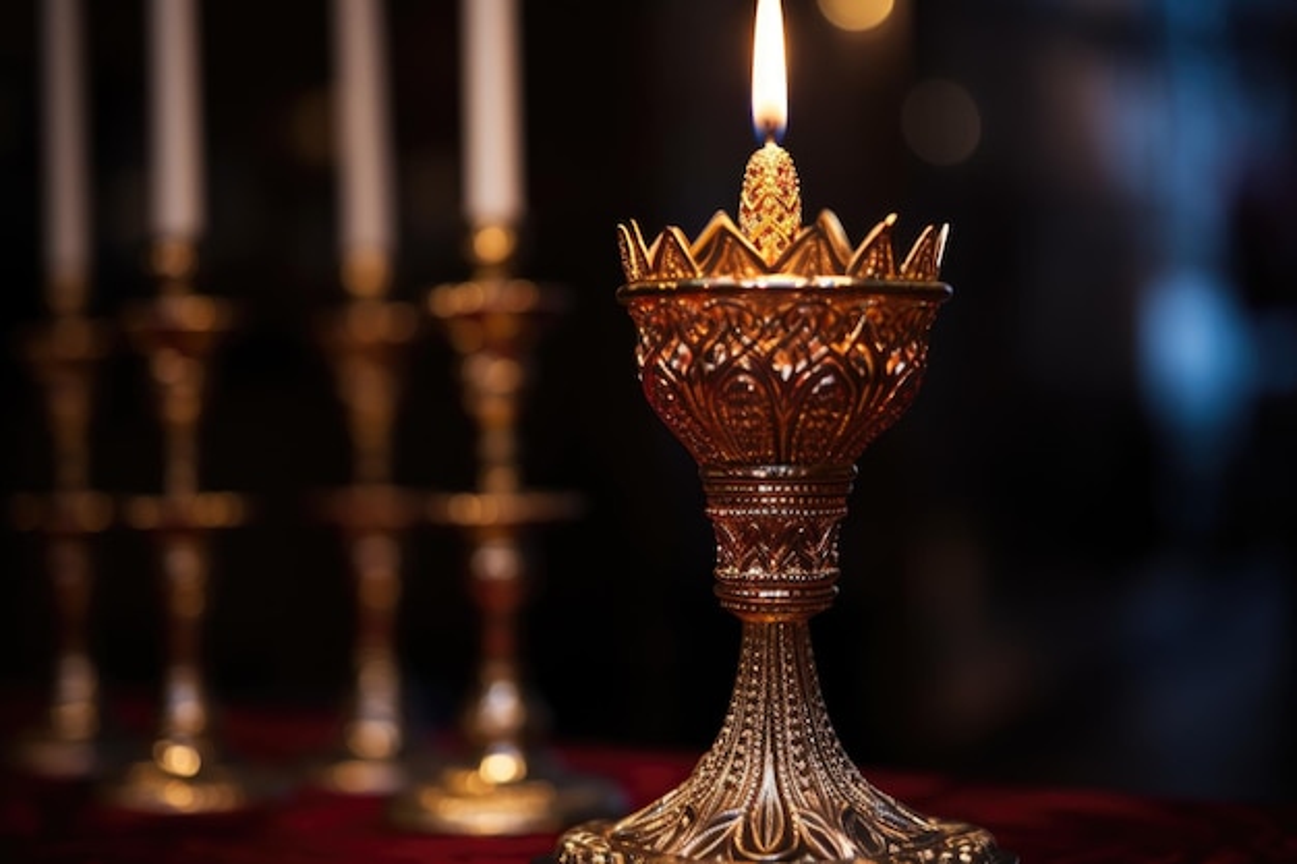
whats closer to the camera point (1231, 251) or point (771, 264) -> point (771, 264)
The golden candle holder seen at (773, 510) — depth in centimeters? Leave out the unit. -> 91
Check which of point (382, 695) and point (734, 13) is farther from the camera. -> point (734, 13)
